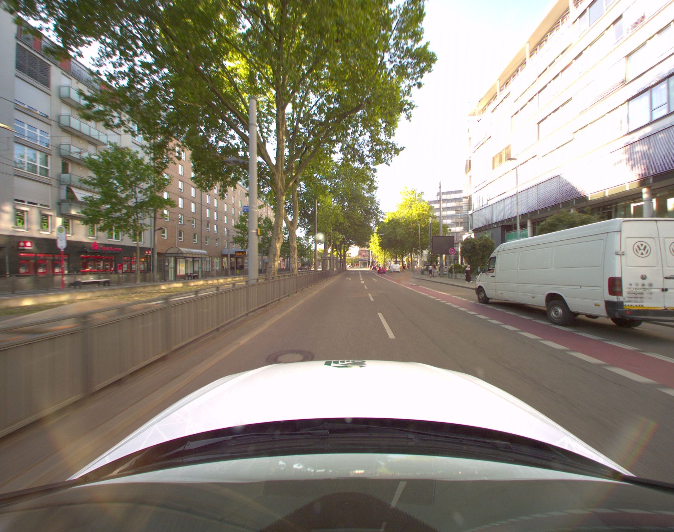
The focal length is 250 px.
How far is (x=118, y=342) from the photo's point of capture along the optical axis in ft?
9.75

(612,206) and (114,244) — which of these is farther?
(114,244)

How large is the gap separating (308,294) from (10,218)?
2767 centimetres

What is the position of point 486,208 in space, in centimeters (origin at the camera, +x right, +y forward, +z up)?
(2061, 3592, 794)

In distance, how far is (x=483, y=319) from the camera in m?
7.55

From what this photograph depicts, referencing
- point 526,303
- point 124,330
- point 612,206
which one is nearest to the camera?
point 124,330

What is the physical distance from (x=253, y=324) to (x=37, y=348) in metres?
4.40

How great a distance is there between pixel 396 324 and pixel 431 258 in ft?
113

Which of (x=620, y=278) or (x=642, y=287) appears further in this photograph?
(x=620, y=278)

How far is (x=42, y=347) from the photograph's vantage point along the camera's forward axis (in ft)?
7.37

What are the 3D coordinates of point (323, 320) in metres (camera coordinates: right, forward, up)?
(-0.54, 7.48, -1.65)

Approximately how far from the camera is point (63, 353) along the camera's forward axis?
2.41m

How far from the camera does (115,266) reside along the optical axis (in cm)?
3050

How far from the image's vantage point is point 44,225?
23.4 m

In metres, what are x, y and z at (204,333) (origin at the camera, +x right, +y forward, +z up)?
(-2.54, 4.66, -1.26)

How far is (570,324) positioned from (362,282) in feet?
59.6

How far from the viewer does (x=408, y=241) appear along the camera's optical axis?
5858 centimetres

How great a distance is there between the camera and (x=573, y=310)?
20.7ft

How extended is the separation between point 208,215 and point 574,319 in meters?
56.5

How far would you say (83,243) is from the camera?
26.8m

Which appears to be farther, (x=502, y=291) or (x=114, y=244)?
(x=114, y=244)

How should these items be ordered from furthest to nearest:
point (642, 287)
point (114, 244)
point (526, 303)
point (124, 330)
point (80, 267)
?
point (114, 244), point (80, 267), point (526, 303), point (642, 287), point (124, 330)

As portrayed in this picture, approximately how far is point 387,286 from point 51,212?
32.0 metres
